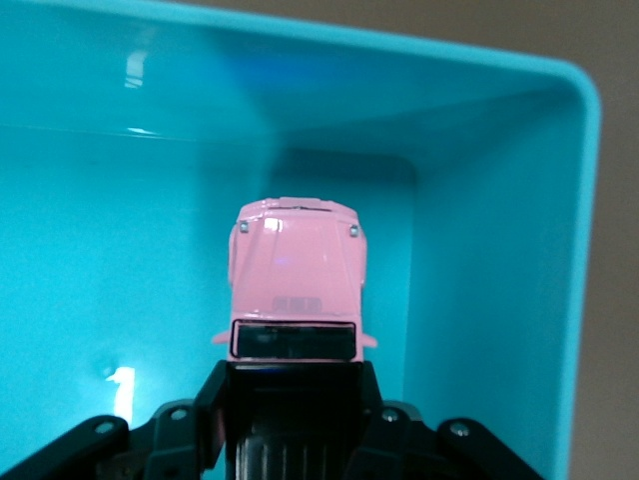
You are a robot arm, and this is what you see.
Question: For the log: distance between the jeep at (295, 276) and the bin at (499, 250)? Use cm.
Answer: 9.4 centimeters

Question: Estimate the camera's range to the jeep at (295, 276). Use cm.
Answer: 13.7 centimeters

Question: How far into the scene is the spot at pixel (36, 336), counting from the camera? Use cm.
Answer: 18.7 centimeters

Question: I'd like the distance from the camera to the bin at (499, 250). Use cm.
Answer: 17.0 centimeters

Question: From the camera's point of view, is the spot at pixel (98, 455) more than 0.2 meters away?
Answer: No

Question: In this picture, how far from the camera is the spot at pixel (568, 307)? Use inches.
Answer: 5.4 inches

